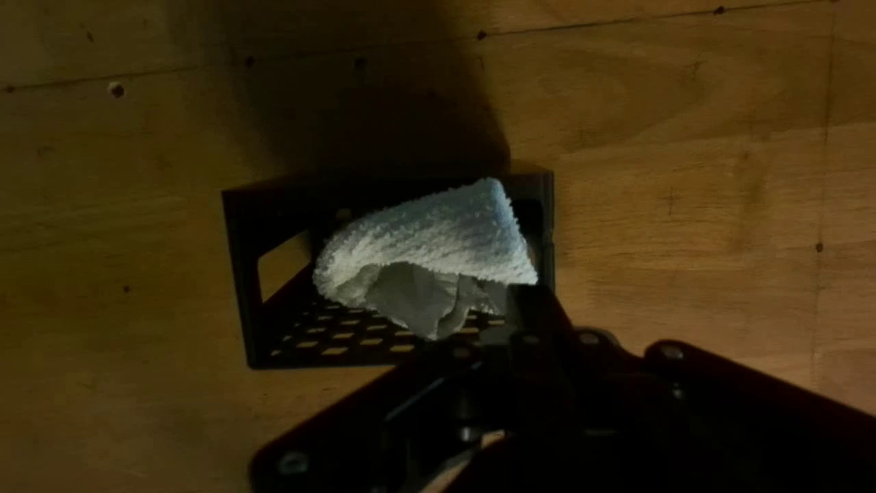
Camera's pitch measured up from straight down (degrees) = 13°
